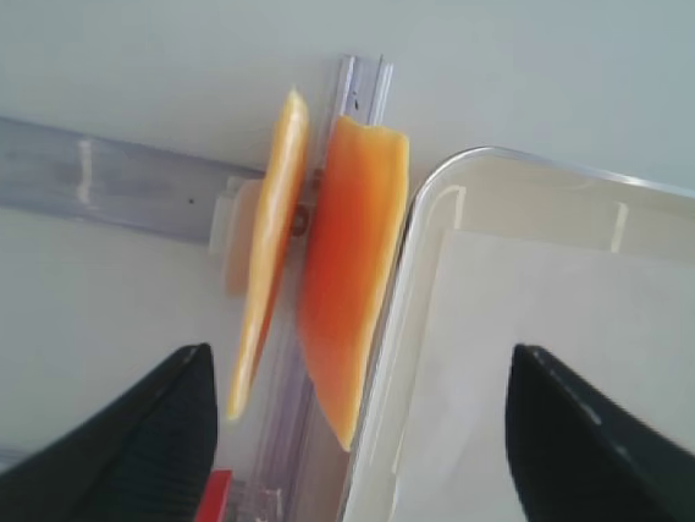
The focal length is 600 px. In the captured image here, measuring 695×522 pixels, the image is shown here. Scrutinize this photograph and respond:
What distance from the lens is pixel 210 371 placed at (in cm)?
11.7

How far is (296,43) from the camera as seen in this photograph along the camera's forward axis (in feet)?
0.75

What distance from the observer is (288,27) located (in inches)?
8.98

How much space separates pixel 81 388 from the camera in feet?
0.84

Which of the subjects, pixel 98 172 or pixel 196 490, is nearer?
pixel 196 490

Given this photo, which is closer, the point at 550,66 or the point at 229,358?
the point at 550,66

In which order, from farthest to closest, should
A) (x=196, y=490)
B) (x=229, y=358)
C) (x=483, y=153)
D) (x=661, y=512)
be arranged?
(x=229, y=358) > (x=483, y=153) > (x=196, y=490) > (x=661, y=512)

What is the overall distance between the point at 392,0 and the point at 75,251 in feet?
0.53

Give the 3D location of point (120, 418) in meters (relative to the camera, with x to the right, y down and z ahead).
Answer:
(-0.033, 0.023, 0.089)

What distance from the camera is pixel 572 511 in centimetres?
9.0

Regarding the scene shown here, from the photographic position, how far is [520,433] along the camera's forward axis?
0.365ft

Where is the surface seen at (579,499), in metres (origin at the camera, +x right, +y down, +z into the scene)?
(0.033, 0.034, 0.087)

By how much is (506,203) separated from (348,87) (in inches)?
3.17

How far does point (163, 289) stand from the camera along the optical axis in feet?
0.82

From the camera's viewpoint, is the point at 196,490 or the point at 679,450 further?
the point at 196,490

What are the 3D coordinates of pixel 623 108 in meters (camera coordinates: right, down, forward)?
(0.112, -0.062, 0.239)

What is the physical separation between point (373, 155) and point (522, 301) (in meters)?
0.12

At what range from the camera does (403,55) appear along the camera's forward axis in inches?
9.14

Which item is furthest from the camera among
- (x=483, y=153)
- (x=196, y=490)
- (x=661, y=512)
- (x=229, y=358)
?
(x=229, y=358)

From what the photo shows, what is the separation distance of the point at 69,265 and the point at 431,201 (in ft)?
0.49

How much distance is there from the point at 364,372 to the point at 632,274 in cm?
15.3

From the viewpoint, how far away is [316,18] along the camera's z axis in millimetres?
228

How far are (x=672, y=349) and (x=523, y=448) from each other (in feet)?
0.62
